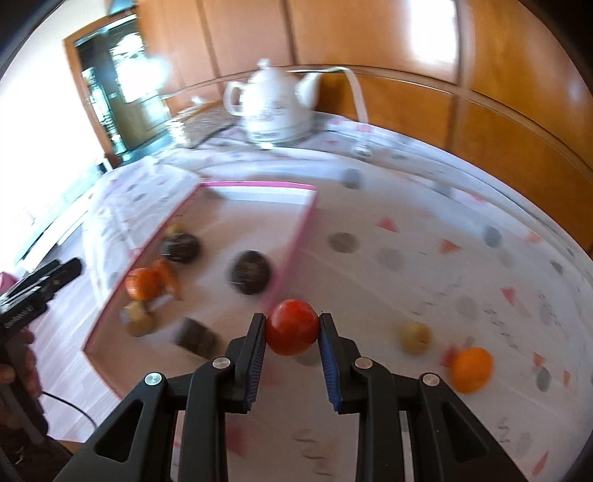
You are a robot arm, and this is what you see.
### Which of the spot at pixel x=273, y=323 and the spot at pixel x=410, y=226 is the camera farther from?
the spot at pixel x=410, y=226

### depth of the spot at pixel x=298, y=411
In cm, please. Round it.
15 cm

### Tell me which of the spot at pixel x=190, y=110 and the spot at pixel x=252, y=346 sits nearer to the lens.
the spot at pixel x=252, y=346

### what is distance of the spot at pixel x=121, y=193 to the camera
In cm, please. Round it.
46 cm

